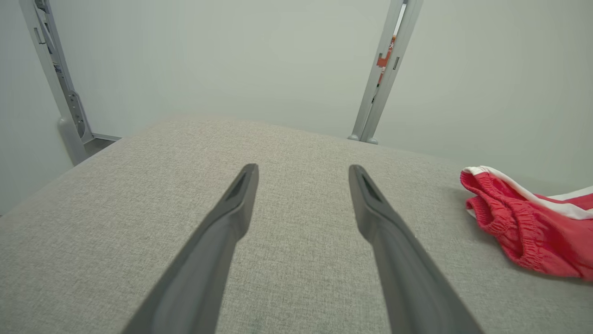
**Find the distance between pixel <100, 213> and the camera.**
From the viewpoint of this photo, pixel <100, 213> is 22.0 centimetres away.

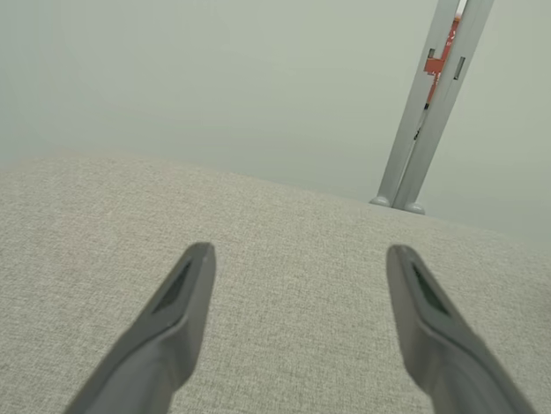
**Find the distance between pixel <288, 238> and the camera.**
From the viewpoint of this photo, pixel <288, 238> is 35.8 centimetres away.

